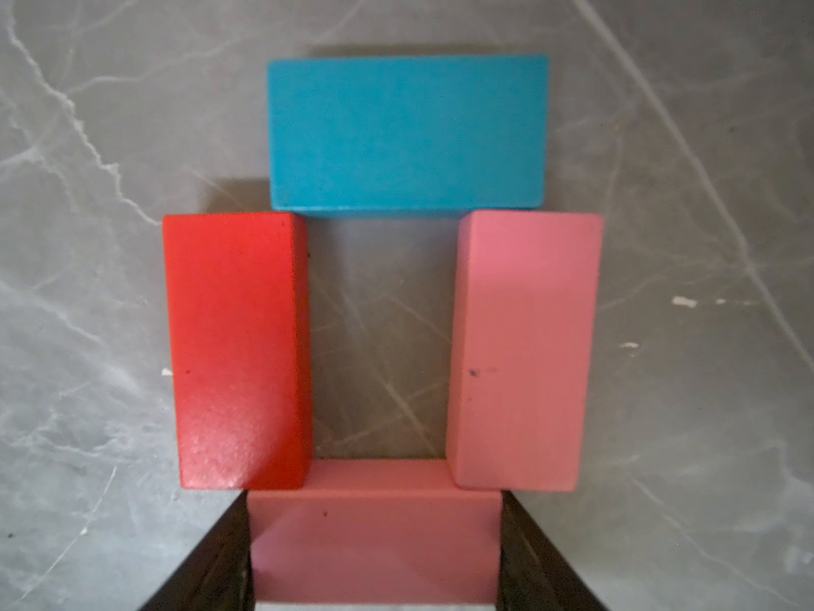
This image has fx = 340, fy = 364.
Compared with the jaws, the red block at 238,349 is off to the left.
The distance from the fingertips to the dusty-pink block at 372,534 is 1.5 cm.
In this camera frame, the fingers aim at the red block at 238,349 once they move up.
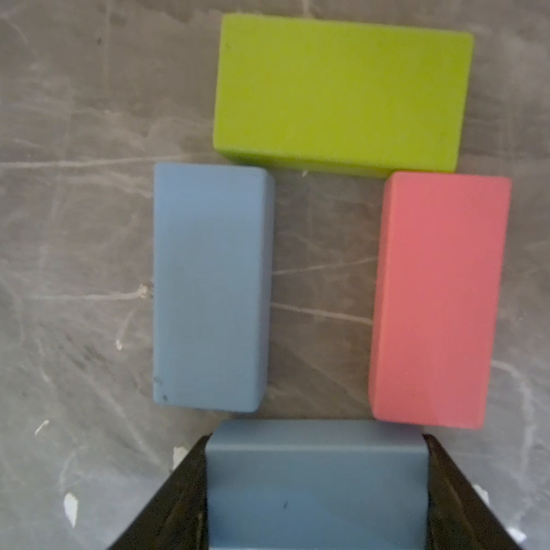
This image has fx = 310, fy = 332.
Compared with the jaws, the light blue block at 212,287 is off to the left.
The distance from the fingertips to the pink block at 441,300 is 5.8 cm.
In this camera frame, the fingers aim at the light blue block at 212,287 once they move up.
